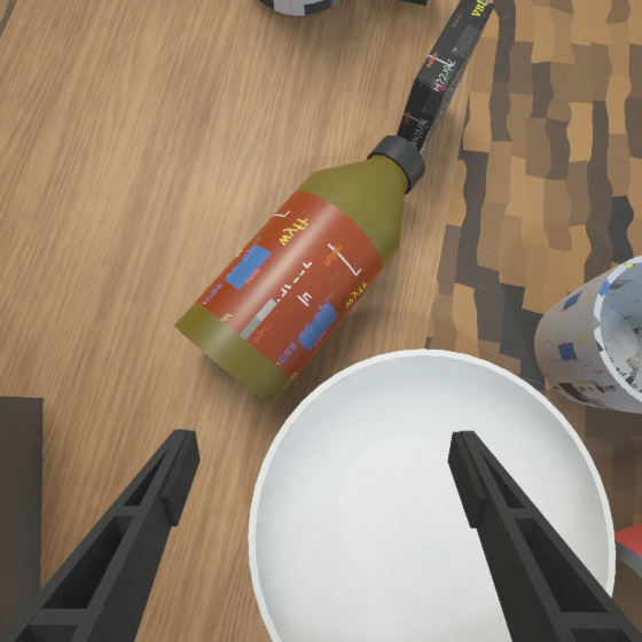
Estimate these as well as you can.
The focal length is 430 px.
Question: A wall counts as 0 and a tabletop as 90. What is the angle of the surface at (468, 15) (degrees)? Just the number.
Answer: 90

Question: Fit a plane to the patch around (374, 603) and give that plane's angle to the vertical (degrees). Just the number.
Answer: 66

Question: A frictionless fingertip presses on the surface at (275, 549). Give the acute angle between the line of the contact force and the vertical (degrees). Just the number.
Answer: 53

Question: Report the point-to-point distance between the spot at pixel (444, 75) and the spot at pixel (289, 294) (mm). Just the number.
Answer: 125

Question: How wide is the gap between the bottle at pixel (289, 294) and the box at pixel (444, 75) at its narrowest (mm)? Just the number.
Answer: 9

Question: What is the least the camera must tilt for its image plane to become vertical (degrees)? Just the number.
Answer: 78

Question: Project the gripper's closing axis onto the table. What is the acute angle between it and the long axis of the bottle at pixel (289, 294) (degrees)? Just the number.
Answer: 51

